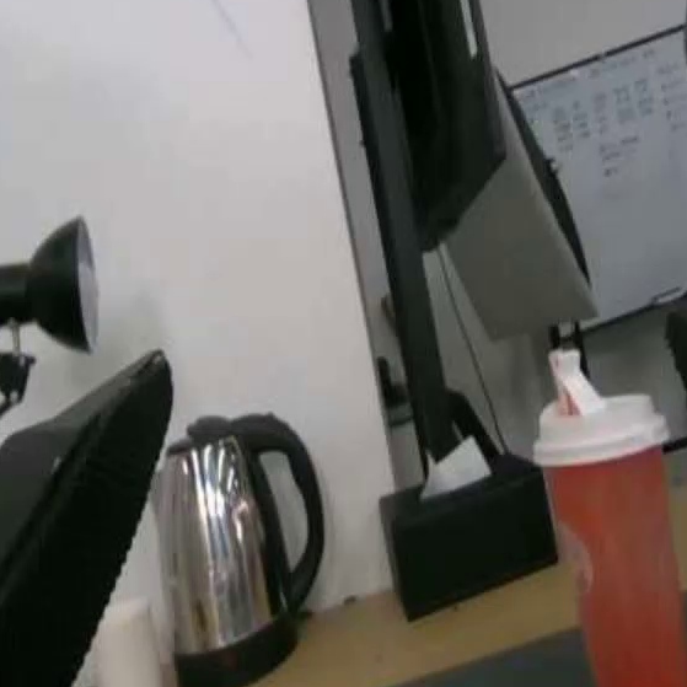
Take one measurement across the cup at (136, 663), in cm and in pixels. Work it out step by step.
Real size ≈ 6.6 cm
Endpoints: (97, 668), (160, 661)
Apparent size = √((160 - 97)² + (668 - 661)²) = 63 px
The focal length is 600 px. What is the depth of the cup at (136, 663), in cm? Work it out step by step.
Depth = focal length · real size / apparent size = 600 · 6.6 / 63 = 62.9 cm
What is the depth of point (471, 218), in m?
1.965
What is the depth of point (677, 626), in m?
0.373
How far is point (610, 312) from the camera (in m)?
2.773
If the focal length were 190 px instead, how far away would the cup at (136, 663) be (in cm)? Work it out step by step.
Depth = focal length · real size / apparent size = 190 · 6.6 / 63 = 19.9 cm
